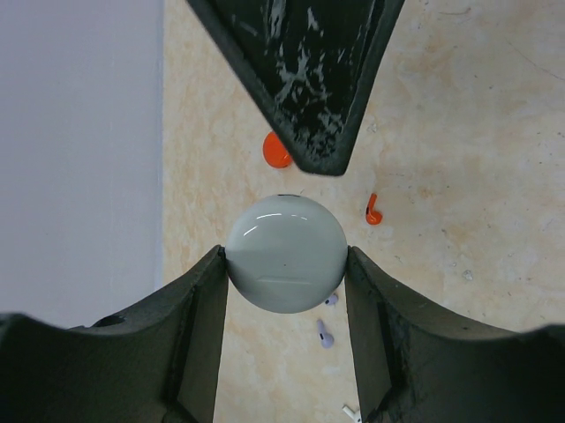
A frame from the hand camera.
Prompt: Pick the nearer of the surface at (x=467, y=21) and the surface at (x=311, y=190).
Response: The surface at (x=467, y=21).

Prompt: What's the camera depth reading for the surface at (x=461, y=317) in millimeters? A rough figure will do. Spell it out.
Response: Seventy-eight millimetres.

Prompt: distance camera the surface at (x=539, y=339)
Give it in millimeters. A rough figure will do. Spell it out.
Response: Thirty-eight millimetres.

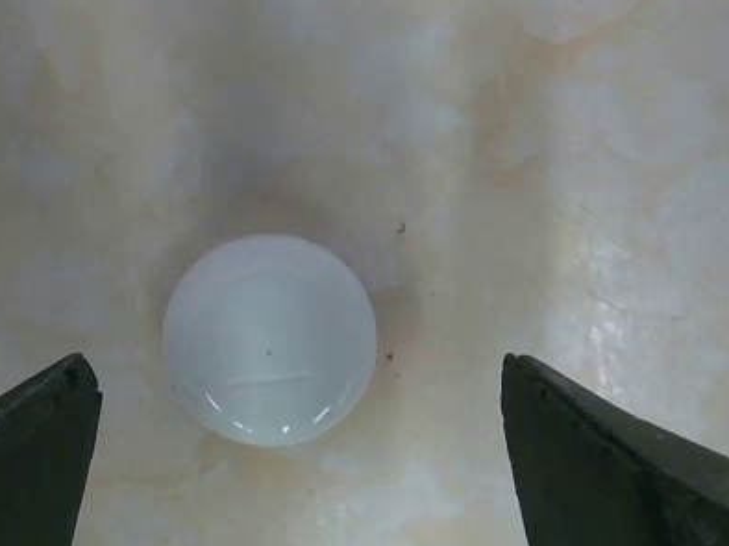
Prompt: What's the camera depth reading for the surface at (x=476, y=261) in millimeters? A rough figure will do. Spell it out.
Response: One hundred eighty millimetres.

Prompt: distance camera the surface at (x=247, y=421)
Give it in millimeters. A rough figure will do. Spell it out.
Response: One hundred sixty-four millimetres.

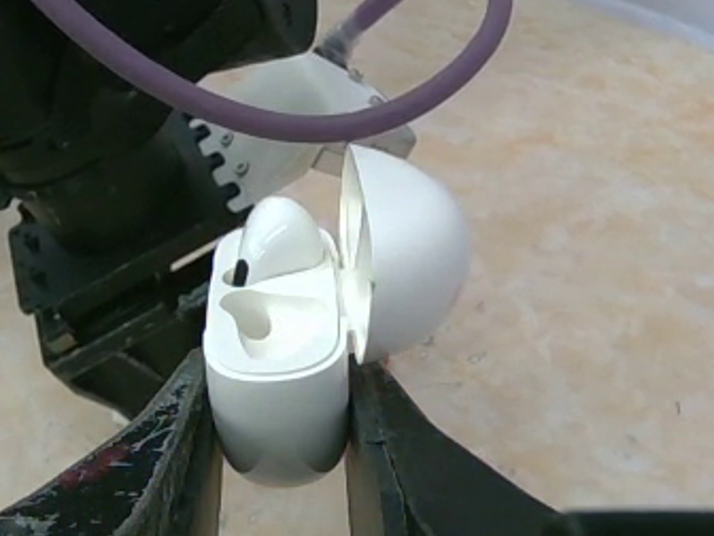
Prompt: What's the camera depth reading for the surface at (x=698, y=260) in millimeters? A rough figure will do. Spell it out.
Response: Four hundred fifty-eight millimetres.

Prompt: distance camera the surface at (x=674, y=67)
Give it in millimeters. A rough figure will do. Spell it out.
Response: Six hundred fifty-eight millimetres.

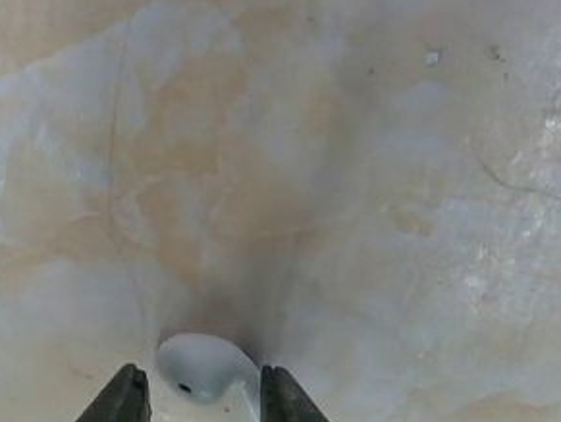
Prompt: What's the camera depth reading for the surface at (x=39, y=27) in millimeters? A rough figure will do. Spell it out.
Response: One hundred twenty-seven millimetres.

Prompt: distance camera the surface at (x=257, y=22)
Give it in millimeters. A rough figure will do. Spell it out.
Response: One hundred twenty-seven millimetres.

